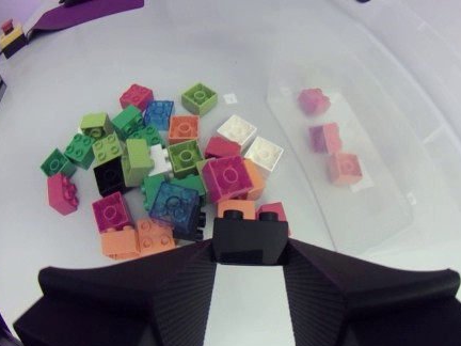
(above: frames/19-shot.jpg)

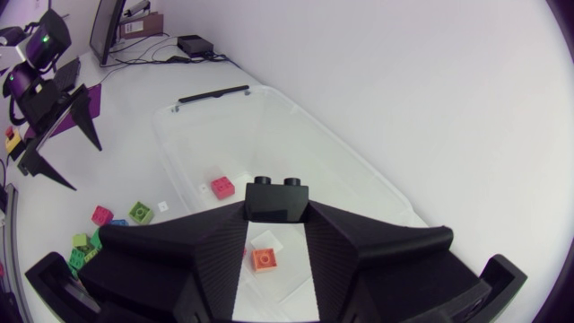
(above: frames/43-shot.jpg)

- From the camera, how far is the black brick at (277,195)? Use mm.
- 99 mm
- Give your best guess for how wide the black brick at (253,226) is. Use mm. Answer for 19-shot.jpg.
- 18 mm
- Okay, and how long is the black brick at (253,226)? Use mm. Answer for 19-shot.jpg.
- 30 mm
